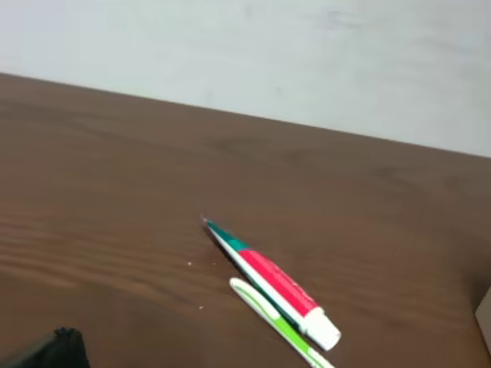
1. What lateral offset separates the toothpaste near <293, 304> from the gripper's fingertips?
Right: 5mm.
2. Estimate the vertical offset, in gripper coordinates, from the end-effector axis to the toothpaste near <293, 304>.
Down: 136mm.
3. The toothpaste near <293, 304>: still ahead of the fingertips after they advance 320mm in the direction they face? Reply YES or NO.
NO.
